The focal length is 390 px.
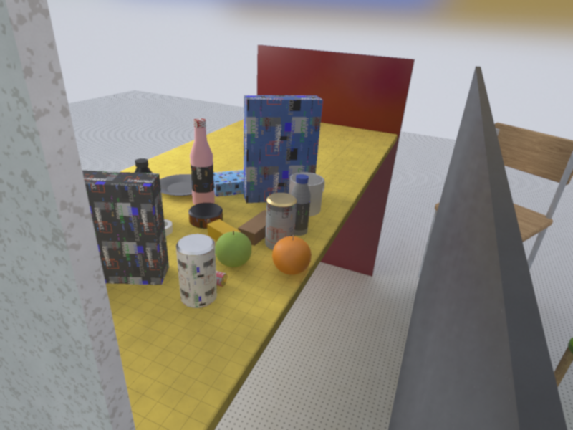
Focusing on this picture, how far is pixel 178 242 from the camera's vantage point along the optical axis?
26.21 inches

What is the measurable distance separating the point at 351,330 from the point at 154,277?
1283 millimetres

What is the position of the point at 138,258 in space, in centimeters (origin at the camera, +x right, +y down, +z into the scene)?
(-27.7, 8.1, 72.1)

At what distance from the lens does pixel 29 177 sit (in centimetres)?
21.0

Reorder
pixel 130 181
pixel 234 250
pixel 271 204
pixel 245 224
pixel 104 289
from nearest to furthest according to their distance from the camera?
pixel 104 289 < pixel 130 181 < pixel 234 250 < pixel 271 204 < pixel 245 224

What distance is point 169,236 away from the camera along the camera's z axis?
35.82 inches

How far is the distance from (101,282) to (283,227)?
1.972 ft

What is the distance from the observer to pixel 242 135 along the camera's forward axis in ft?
5.470

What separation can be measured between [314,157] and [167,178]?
1.493 ft

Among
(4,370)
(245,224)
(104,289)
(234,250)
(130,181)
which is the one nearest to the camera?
(104,289)

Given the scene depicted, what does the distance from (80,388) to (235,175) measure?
2.950ft

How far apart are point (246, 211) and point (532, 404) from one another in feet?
2.954

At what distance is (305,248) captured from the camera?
0.777 metres

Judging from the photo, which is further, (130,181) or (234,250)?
(234,250)

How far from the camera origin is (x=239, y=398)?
4.814ft

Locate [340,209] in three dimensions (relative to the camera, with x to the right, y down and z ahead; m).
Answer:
(0.152, -0.015, 1.086)

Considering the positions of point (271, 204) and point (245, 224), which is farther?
point (245, 224)

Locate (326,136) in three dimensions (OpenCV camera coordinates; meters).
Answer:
(0.181, -0.352, 1.728)

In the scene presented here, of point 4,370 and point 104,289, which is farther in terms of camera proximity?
point 4,370

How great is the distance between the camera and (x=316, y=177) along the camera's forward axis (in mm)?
1068

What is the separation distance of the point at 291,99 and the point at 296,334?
115.6 centimetres

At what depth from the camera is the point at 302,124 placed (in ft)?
3.340

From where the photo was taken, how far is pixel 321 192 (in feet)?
3.380
